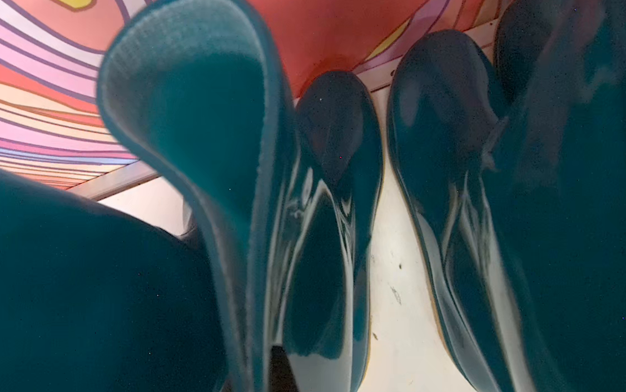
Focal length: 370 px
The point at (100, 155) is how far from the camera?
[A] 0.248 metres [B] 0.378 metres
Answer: B
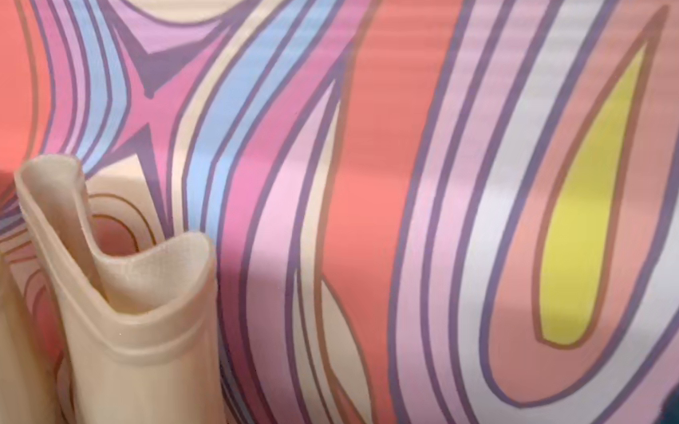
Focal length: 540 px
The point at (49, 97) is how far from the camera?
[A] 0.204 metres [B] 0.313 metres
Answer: B
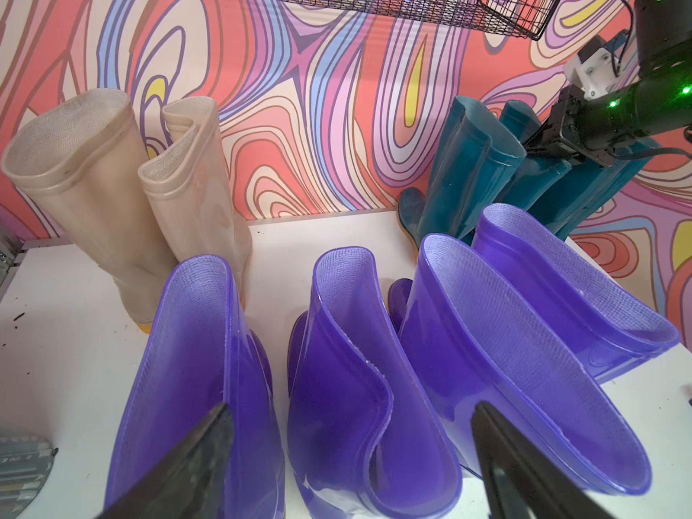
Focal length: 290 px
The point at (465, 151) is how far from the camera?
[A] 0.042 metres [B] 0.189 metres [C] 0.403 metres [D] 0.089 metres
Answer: C
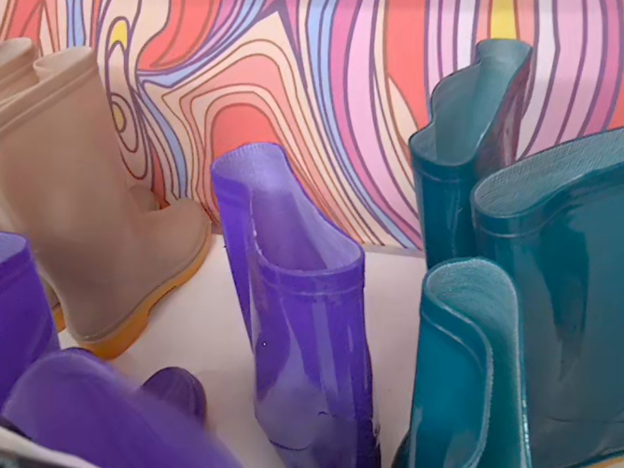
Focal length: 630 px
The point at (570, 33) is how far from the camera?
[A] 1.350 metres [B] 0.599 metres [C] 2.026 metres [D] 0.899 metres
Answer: B
